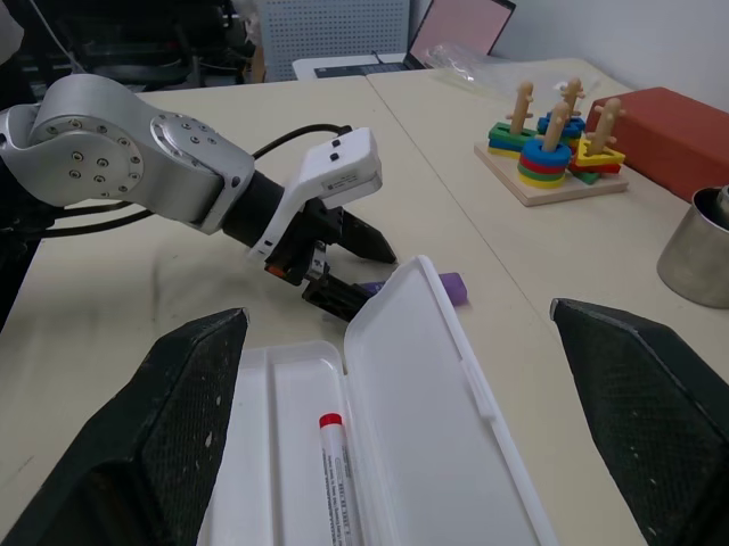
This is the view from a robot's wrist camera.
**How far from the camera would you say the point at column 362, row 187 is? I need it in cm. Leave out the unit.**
28.3

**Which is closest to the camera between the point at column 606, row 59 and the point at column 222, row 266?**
point at column 222, row 266

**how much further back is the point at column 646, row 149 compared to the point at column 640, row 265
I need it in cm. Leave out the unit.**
10.1

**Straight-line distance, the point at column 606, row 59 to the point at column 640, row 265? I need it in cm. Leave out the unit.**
54.9

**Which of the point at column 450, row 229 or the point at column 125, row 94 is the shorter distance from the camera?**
point at column 125, row 94

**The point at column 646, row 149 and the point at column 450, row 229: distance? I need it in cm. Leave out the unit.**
27.0

